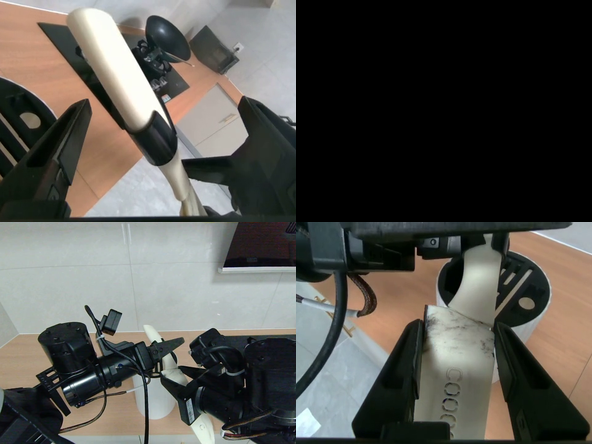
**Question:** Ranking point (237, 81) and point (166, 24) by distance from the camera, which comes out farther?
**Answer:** point (237, 81)

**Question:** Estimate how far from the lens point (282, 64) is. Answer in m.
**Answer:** 1.63

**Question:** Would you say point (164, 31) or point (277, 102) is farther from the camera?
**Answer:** point (277, 102)

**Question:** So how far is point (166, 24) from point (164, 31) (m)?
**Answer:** 0.04

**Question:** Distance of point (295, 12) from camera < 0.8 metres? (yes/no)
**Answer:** No.

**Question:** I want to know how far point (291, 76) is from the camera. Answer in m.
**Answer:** 1.64

